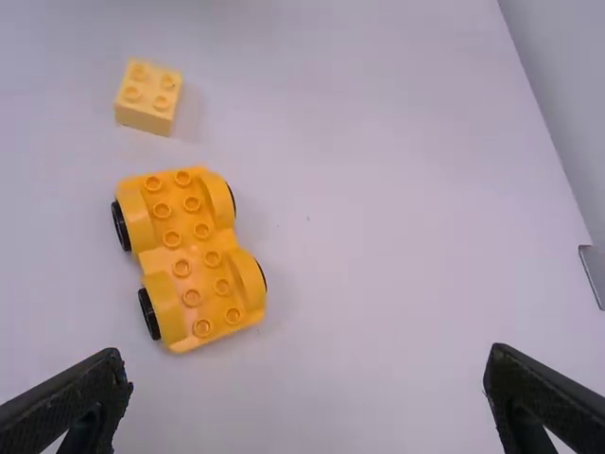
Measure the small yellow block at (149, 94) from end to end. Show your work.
Real size ≈ 4.0 cm
Opposite edges: (140, 129), (157, 66)
Size in the image = √((157 - 140)² + (129 - 66)²) = 65 px
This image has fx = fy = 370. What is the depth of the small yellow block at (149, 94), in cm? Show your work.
Depth = focal length · real size / size in the image = 370 · 4.0 / 65 = 22.8 cm
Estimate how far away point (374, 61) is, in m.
0.341
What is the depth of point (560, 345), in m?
0.308
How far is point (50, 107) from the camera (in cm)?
21.2
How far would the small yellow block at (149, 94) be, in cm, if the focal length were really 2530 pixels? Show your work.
Depth = focal length · real size / size in the image = 2530 · 4.0 / 65 = 155.7 cm
